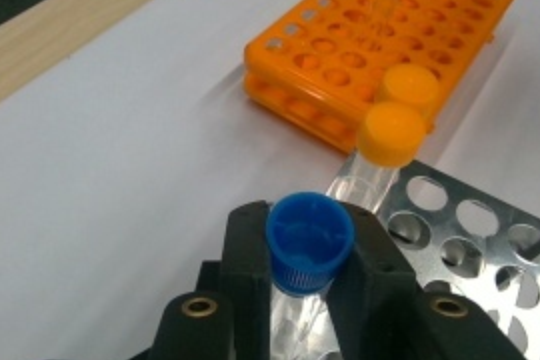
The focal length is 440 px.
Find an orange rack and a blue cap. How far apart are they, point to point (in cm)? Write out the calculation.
Orange rack: at (321, 57), depth ≈ 28.0 cm
Blue cap: at (309, 223), depth ≈ 9.5 cm
Offset across the image ≈ 10.6 cm
Depth offset = 28.0 - 9.5 = 18.5 cm
Total distance = √(offset across the image² + depth offset²) = √(10.6² + 18.5²) = 21.3 cm
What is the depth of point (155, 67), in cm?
33.3
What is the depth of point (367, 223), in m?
0.098
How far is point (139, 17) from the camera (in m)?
0.364
